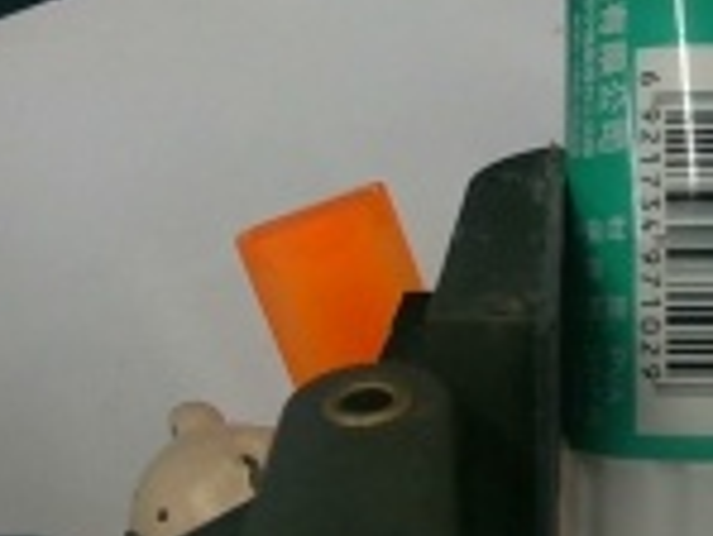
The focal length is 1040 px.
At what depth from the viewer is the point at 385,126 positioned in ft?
1.213

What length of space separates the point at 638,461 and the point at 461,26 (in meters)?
0.337

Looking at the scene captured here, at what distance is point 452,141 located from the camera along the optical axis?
35.4cm

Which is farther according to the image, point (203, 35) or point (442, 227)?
point (203, 35)

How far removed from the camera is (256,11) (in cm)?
44.8

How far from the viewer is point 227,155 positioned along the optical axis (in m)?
0.381

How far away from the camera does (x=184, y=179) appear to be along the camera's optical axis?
1.234 feet

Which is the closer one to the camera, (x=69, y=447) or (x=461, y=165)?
(x=69, y=447)

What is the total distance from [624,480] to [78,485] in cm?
23.0

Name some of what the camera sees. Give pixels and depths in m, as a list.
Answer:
- barcoded label [701,251]: 0.083 m

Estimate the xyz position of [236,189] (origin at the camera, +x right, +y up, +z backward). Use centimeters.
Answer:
(-3.8, 2.7, -36.6)

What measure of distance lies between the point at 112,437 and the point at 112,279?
0.064 m

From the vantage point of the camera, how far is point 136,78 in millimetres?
432

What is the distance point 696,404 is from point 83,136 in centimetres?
35.6

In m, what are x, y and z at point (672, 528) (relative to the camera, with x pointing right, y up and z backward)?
(0.026, -0.022, -0.084)

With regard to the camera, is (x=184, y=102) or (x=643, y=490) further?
(x=184, y=102)

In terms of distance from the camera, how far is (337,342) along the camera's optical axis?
15.5cm

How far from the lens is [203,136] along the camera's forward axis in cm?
39.2
